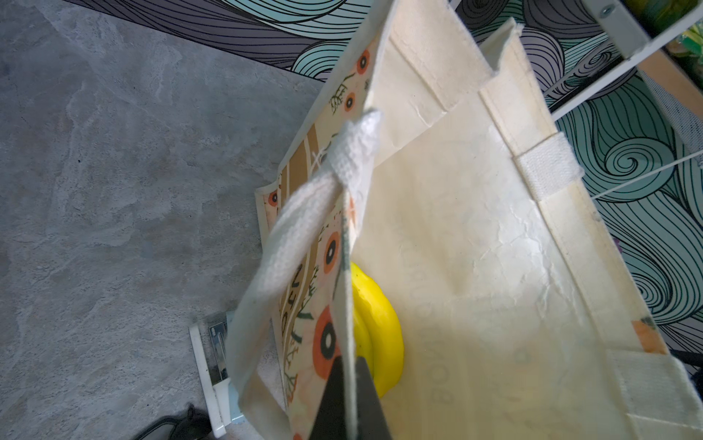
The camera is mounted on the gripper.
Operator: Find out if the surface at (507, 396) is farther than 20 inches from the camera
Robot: no
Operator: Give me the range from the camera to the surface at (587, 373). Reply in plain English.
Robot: Looks like 7.8 inches.
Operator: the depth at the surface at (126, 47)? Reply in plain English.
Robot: Around 14.6 inches.
